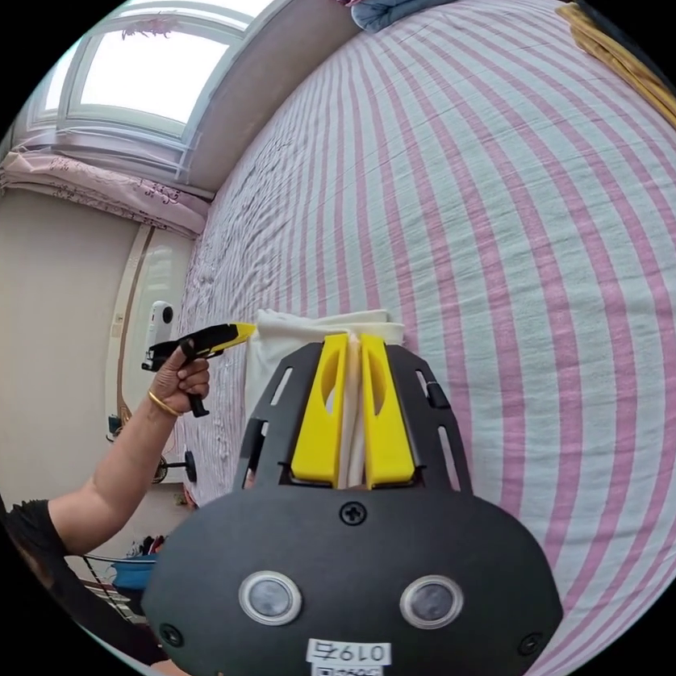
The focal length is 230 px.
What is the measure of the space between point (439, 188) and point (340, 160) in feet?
0.617

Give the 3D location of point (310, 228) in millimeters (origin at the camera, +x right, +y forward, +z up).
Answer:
(-38, 287, 148)

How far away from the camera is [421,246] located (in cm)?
16.4

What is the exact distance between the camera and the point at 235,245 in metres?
0.614

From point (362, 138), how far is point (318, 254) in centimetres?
18.2

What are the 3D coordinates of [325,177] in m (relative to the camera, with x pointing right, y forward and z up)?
(-0.022, 0.285, 0.237)

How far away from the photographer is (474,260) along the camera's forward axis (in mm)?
131

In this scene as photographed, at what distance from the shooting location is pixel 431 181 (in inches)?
6.25

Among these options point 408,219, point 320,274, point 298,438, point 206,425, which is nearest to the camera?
point 298,438

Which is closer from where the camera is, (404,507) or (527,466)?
(404,507)

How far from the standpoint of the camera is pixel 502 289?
0.116 metres

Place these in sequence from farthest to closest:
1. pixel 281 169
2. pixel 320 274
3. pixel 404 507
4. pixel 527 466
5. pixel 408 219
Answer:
pixel 281 169 → pixel 320 274 → pixel 408 219 → pixel 527 466 → pixel 404 507

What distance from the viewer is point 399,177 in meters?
0.185

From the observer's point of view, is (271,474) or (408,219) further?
(408,219)

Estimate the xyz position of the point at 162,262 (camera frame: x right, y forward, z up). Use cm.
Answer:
(-136.9, 140.0, 57.6)

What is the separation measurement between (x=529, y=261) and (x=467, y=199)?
70 mm

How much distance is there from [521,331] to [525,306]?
1.5 cm

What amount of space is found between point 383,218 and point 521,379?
17.8cm

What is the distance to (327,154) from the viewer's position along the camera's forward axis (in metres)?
0.294

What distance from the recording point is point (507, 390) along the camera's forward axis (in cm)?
10.8

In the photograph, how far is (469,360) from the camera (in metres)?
0.130

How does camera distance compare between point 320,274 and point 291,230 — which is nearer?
point 320,274

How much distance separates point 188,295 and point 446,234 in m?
1.568
